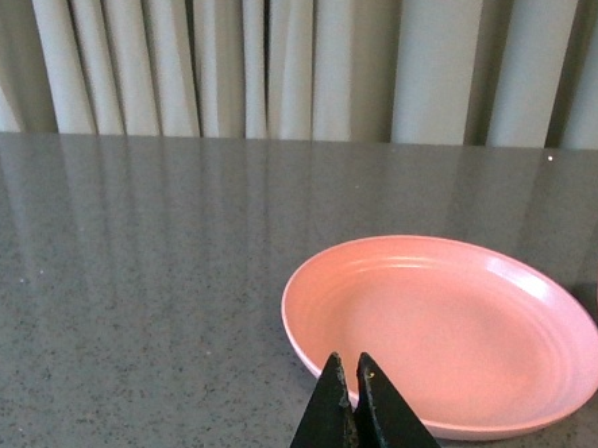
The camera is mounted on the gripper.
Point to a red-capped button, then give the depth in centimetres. I can't tell, because I don't see any red-capped button.
